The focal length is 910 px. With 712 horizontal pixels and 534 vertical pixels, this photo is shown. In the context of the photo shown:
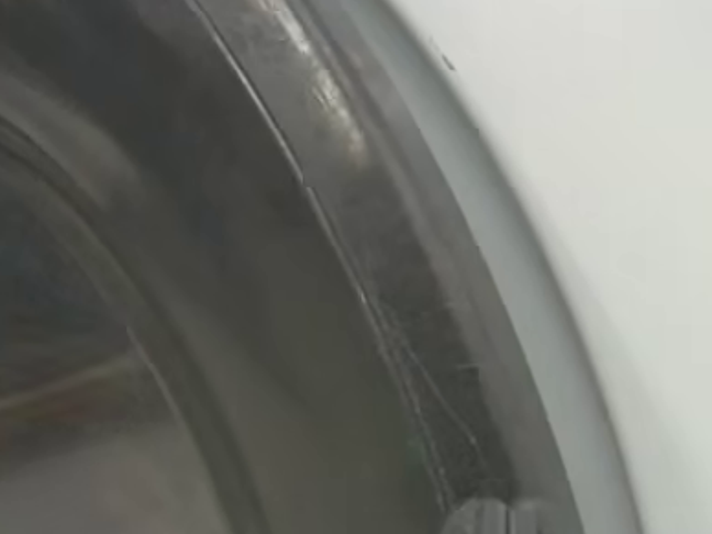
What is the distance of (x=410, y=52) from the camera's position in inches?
6.14

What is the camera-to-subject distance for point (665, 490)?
13.7 centimetres

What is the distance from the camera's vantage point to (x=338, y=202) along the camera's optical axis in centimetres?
12.2

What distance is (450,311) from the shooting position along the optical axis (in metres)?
0.12

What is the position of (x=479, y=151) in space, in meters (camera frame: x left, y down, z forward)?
(-0.021, -0.019, 0.151)

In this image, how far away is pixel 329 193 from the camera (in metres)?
0.12

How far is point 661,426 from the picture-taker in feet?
0.45

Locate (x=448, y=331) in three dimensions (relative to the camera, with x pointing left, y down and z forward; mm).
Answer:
(-13, 9, 119)

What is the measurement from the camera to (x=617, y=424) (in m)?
0.14

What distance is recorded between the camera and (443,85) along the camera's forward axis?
15.5cm

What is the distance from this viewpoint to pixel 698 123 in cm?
13.1

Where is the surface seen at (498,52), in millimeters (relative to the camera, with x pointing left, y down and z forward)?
(-24, -34, 149)
